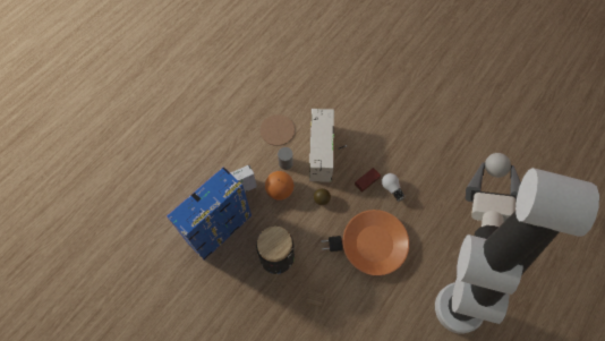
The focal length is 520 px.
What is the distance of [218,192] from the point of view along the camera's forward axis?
109.2cm

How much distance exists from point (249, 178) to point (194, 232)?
0.227m

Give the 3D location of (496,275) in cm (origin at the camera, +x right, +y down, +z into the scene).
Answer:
(33.3, 18.1, 87.3)

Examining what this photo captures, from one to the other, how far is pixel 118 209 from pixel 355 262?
59.3 centimetres

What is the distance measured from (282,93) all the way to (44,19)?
2.397ft

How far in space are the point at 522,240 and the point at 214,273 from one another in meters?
0.718

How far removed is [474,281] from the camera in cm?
89.3

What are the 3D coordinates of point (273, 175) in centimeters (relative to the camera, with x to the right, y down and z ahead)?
(-7.0, 1.1, 127.2)

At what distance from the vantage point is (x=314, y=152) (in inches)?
49.64

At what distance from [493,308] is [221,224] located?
1.967ft

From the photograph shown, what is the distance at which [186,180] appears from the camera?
133.2 centimetres

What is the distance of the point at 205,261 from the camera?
1253 millimetres

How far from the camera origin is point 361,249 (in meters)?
1.257

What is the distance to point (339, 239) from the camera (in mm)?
1257

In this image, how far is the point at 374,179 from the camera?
1310 millimetres

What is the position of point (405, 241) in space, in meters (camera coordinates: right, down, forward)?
(0.249, 0.173, 1.249)

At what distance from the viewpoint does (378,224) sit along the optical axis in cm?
127.9

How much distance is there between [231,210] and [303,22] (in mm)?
668
